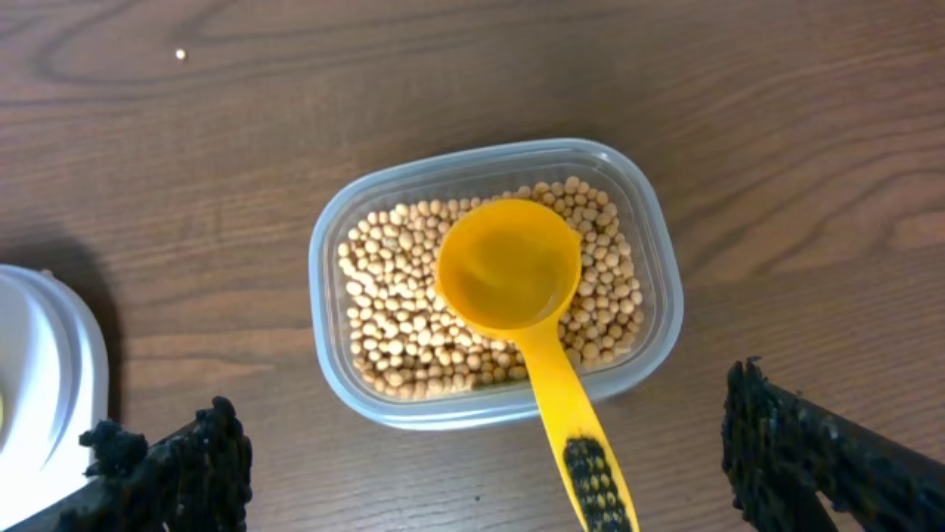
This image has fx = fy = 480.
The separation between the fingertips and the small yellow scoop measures fifteen centimetres.
